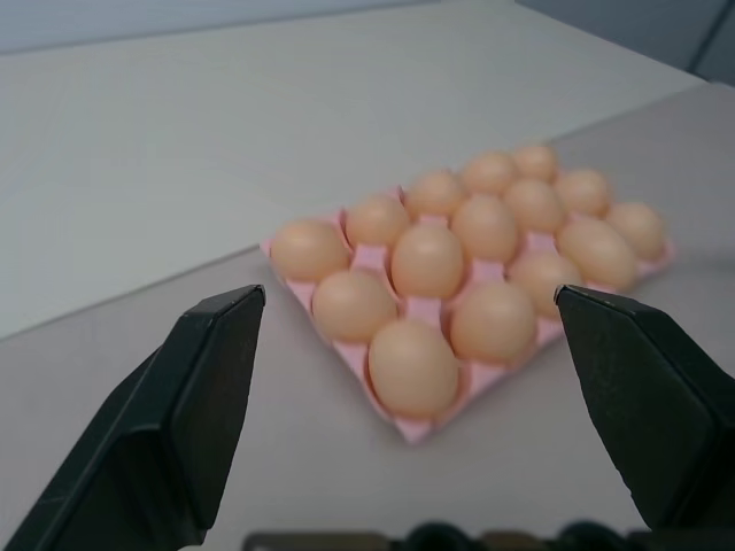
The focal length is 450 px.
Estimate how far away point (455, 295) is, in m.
0.239
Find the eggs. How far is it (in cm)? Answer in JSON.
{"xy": [428, 258], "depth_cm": 23.2}
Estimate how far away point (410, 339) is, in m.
0.201
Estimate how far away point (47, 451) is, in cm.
19.1
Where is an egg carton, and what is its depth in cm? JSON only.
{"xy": [404, 423], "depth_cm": 19.0}
